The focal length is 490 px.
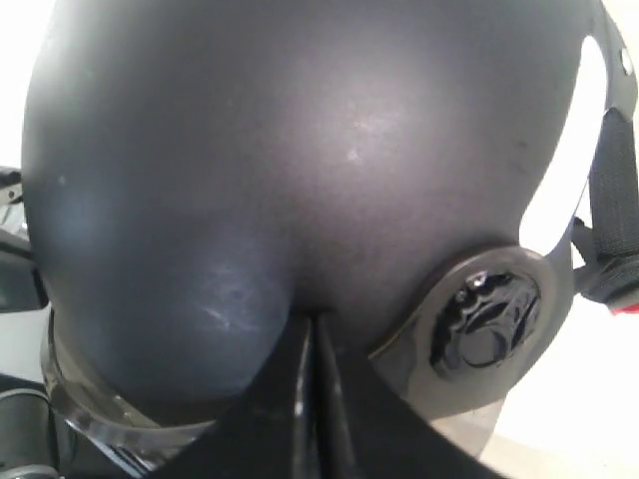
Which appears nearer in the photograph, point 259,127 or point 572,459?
point 259,127

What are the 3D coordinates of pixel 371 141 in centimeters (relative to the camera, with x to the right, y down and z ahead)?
(1.2, -1.7, 10.8)

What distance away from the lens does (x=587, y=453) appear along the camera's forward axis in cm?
36.0

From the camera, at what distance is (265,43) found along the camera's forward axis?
0.102 metres

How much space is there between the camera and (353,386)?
3.30 inches

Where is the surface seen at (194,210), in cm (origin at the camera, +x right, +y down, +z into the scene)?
(-2.7, -0.2, 10.7)

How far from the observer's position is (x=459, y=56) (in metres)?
0.113

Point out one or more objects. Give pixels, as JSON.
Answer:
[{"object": "round visor pivot", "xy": [489, 314]}]

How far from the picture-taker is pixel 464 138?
0.115 meters

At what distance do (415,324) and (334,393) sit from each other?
0.160 ft

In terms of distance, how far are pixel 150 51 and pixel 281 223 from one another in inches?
1.78

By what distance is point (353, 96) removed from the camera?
0.106 metres

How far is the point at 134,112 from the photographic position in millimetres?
105

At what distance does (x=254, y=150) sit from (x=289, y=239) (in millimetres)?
22

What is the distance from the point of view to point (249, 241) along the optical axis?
11.0 cm

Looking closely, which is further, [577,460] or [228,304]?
[577,460]

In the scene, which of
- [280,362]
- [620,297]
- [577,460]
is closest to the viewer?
[280,362]

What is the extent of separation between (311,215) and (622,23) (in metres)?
0.565
